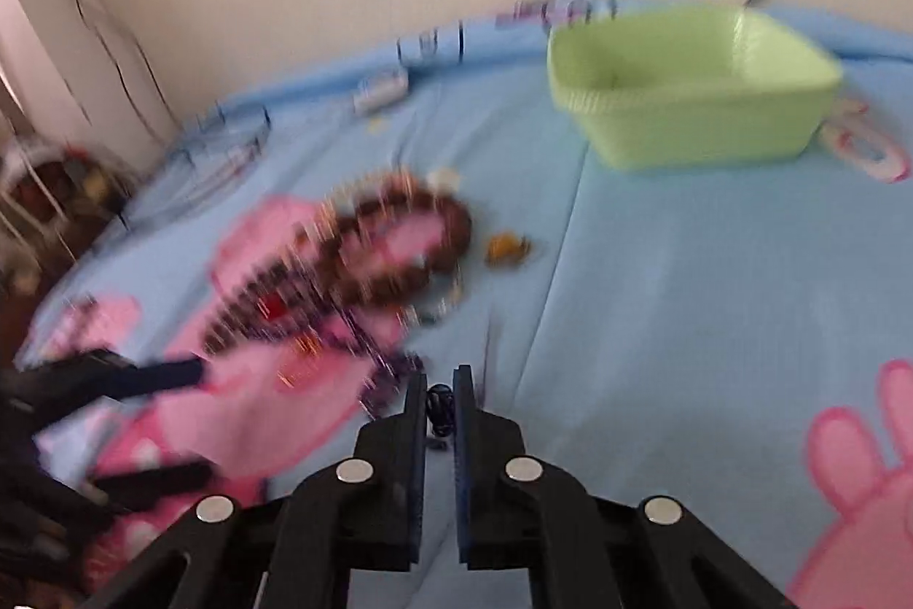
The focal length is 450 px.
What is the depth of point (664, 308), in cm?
16.6
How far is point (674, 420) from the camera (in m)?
0.134
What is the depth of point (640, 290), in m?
0.177
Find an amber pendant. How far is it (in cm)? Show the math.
Location: (507, 248)
Edge pixels: (484, 250), (533, 250)
Size in the image = 533 - 484 = 49 px
Actual size ≈ 2.4 cm
Depth = focal length * actual size / size in the image = 450 * 2.4 / 49 = 22.0 cm
